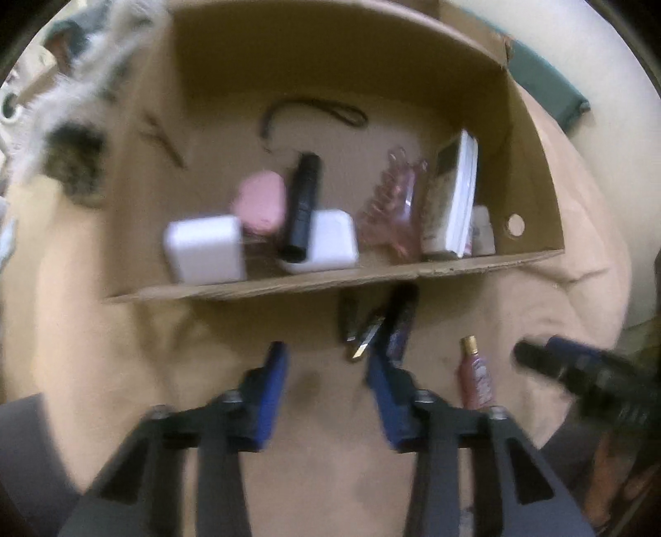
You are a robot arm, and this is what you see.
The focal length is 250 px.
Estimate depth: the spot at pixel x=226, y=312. 0.155m
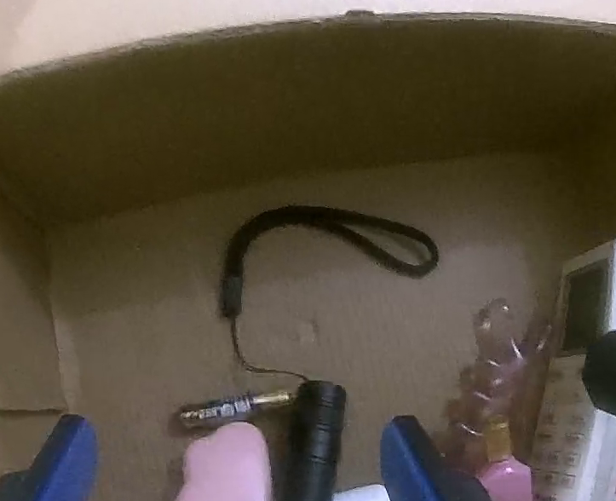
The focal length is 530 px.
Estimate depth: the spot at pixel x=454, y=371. 0.211m
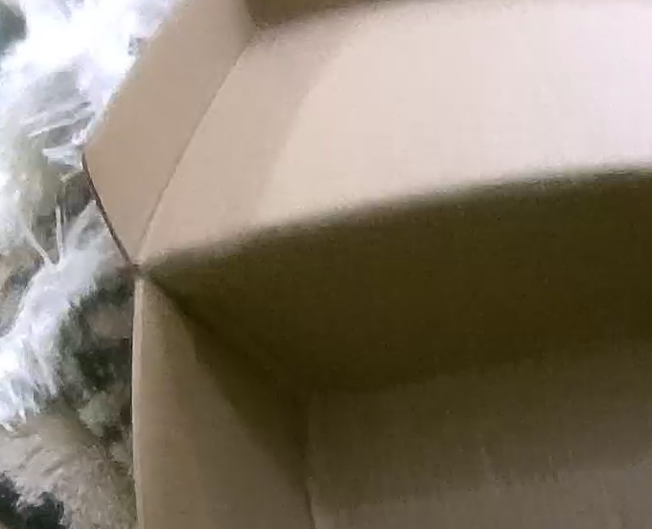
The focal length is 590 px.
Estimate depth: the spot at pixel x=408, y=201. 0.119m
